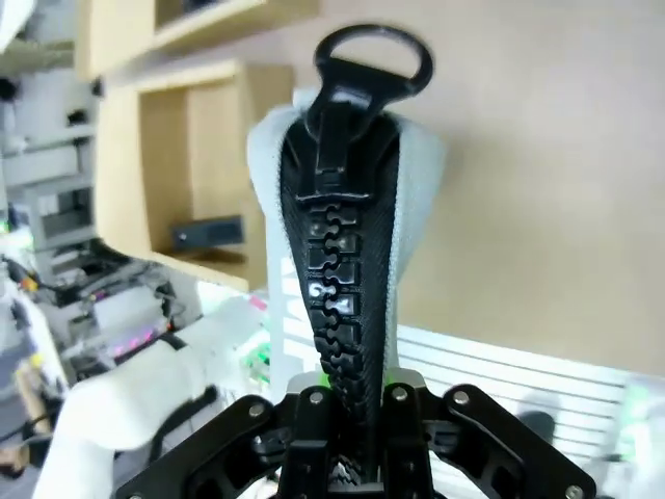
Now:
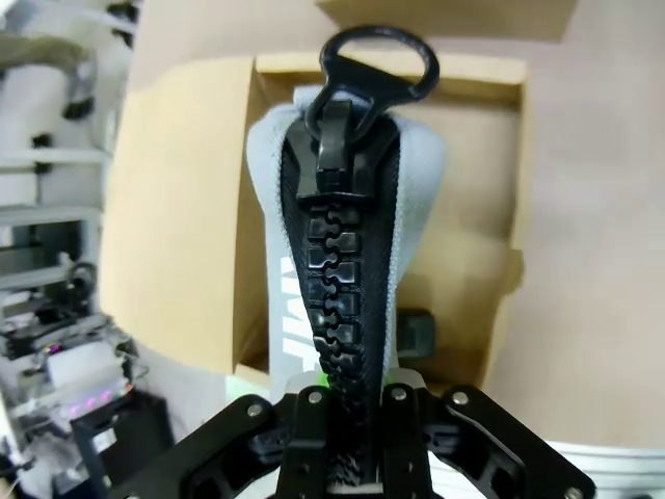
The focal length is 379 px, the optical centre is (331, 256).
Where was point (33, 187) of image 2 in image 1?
[74, 158]
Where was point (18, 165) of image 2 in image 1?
[57, 141]
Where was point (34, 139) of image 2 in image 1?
[69, 117]
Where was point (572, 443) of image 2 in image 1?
hidden
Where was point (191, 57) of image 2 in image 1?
[137, 70]
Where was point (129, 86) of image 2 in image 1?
[107, 90]
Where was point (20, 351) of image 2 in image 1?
[68, 299]
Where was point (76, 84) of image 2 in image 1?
hidden
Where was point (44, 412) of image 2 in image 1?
[92, 353]
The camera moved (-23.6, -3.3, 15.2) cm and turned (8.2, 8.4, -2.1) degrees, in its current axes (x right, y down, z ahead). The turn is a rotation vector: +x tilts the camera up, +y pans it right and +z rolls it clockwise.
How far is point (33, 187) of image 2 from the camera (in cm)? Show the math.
In image 1: (74, 158)
Lens distortion: too large to triangulate
Estimated depth ≈ 203.0 cm
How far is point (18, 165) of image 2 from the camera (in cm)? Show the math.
In image 1: (57, 141)
Lens distortion: too large to triangulate
Estimated depth ≈ 195.0 cm
